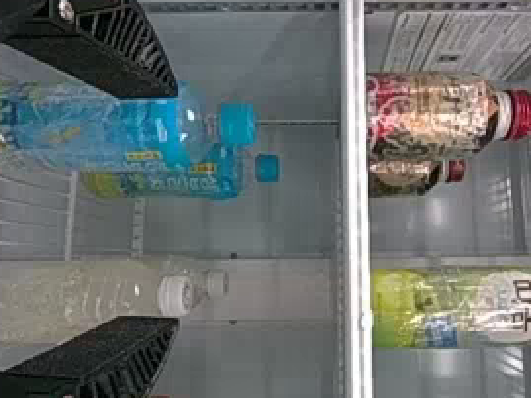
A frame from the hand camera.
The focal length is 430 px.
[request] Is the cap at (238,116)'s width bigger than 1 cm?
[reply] yep
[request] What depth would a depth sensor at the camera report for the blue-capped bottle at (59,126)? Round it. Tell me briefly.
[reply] Roughly 29 cm from the viewpoint.
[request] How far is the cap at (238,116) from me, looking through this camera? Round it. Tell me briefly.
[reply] Roughly 30 cm from the viewpoint.
